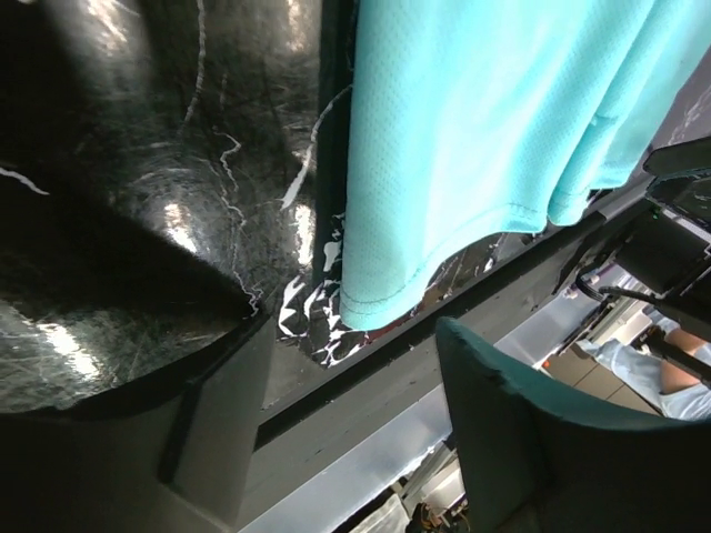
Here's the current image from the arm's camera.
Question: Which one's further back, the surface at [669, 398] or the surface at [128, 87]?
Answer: surface at [669, 398]

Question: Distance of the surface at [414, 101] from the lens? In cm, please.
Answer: 10.4

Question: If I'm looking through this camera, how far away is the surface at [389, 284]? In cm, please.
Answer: 14.9

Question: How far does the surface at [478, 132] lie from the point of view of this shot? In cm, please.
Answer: 14.3

